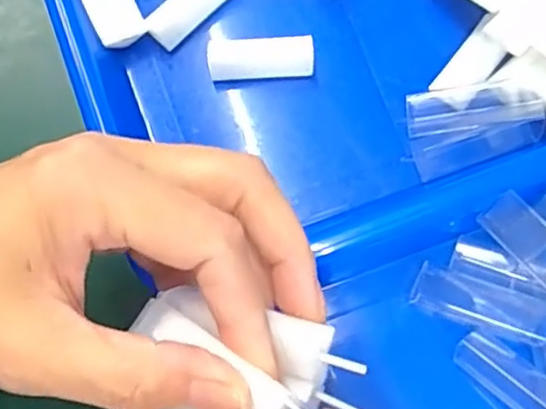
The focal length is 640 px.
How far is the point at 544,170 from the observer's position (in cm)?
25.2

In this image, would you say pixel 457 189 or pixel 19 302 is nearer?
pixel 19 302

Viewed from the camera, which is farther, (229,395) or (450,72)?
(450,72)

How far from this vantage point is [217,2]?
292 mm

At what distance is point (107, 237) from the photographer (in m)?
0.168

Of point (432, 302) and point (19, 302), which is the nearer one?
point (19, 302)

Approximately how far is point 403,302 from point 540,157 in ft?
0.267

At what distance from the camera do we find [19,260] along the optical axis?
0.548ft

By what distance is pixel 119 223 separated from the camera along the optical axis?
6.54 inches

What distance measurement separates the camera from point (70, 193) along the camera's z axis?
165 millimetres

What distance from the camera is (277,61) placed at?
28.5 centimetres

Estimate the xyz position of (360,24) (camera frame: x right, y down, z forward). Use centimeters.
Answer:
(4.1, -8.4, 29.7)

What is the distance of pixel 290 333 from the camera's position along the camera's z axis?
0.196 m

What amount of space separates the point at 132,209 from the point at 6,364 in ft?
0.170

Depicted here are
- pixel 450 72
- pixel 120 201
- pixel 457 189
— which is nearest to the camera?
pixel 120 201

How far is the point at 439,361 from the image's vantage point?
0.874 ft

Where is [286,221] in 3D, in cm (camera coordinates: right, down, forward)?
(0.4, 0.5, 19.4)

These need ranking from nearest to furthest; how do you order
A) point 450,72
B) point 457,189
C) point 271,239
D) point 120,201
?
1. point 120,201
2. point 271,239
3. point 457,189
4. point 450,72

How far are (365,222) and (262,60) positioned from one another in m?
0.089

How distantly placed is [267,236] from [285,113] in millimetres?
102

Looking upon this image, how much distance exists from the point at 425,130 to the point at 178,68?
4.53 inches

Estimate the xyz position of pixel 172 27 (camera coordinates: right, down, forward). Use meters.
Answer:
(-0.044, -0.078, 0.286)

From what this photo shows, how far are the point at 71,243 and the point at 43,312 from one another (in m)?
0.020
